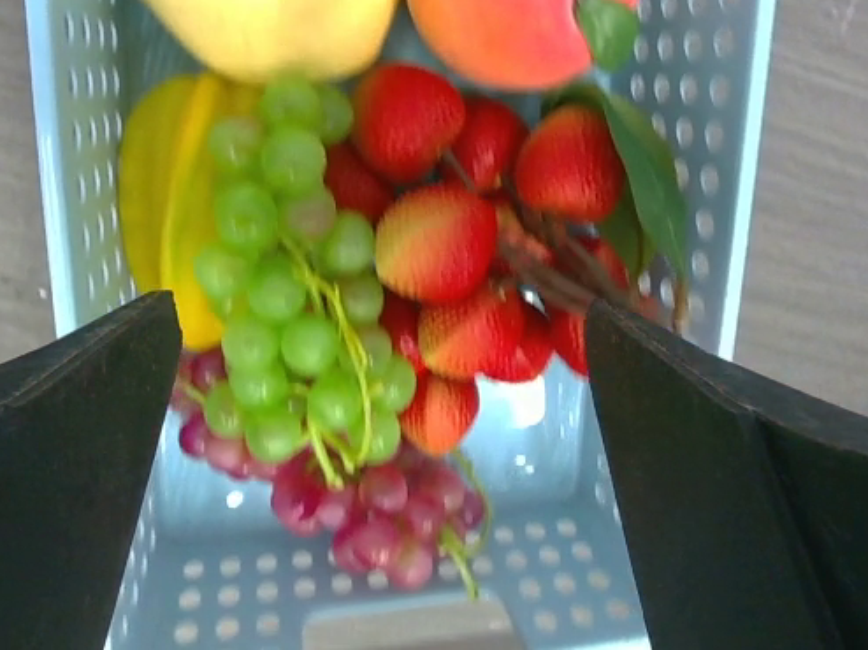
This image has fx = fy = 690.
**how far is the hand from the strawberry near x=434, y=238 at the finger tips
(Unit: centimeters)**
6.5

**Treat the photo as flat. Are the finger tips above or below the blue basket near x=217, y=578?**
above

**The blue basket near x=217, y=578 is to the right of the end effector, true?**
no

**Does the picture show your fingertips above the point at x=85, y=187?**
no

